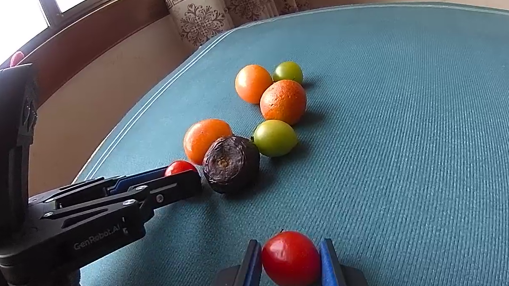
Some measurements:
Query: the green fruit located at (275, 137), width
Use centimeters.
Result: 2.9
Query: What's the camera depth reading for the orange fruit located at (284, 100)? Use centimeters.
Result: 19.2
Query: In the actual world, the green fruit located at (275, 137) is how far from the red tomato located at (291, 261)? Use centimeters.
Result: 9.5
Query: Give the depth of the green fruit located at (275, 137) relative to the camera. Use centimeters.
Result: 17.9
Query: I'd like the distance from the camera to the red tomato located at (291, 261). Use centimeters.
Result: 11.3
